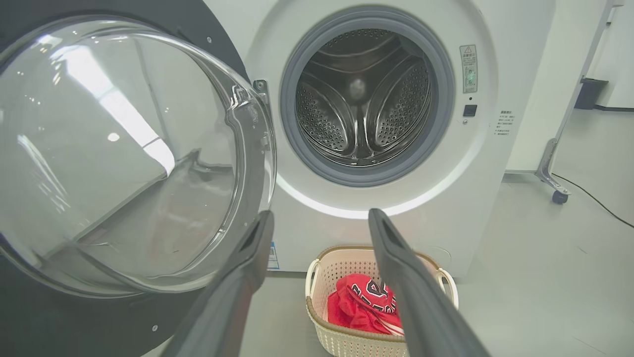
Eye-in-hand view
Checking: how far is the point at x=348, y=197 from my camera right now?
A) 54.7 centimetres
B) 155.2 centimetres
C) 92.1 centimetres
A
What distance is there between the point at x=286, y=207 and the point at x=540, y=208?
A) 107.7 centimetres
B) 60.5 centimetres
A
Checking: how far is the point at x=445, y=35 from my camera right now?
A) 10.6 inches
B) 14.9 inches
B
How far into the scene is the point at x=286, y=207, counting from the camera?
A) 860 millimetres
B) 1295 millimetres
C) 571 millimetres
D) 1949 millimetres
C
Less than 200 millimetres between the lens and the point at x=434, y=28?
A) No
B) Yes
A
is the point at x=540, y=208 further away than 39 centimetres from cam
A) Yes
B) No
A
